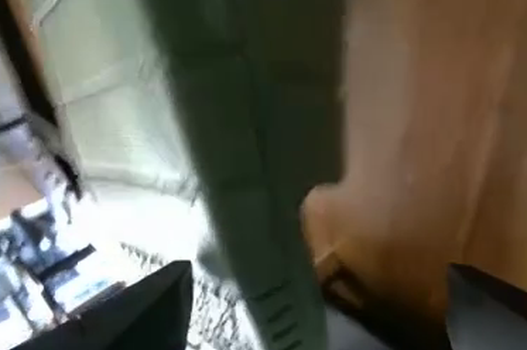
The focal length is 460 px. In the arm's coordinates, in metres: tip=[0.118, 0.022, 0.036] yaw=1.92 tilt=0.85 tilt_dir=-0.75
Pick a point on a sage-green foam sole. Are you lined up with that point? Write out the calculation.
Sage-green foam sole: pixel (252, 202)
Going straight down, the gripper lands at: (447, 186)
Error right in the image ≈ -0.016 m
Error up in the image ≈ 0.022 m, after correcting for the viewing angle (in raw pixels, the point is below the landing spot)
Image right, in the arm's axes = (cos(yaw), sin(yaw)) = (cos(1.92), sin(1.92)) = (-0.342, 0.940)
Image up, in the arm's axes = (-sin(yaw), cos(yaw)) = (-0.940, -0.342)
Move = error right * image right + error up * image up = -0.016 * (-0.342, 0.940) + 0.022 * (-0.940, -0.342) = (-0.015, -0.023) m
Goal = tip + move = (0.118, 0.022) + (-0.015, -0.023) = (0.103, -0.001) m
Distance to move = sqrt((-0.015)^2 + (-0.023)^2) = 0.027 m
Lined up (within 0.02 m)? 0.027 >= 0.02, so no
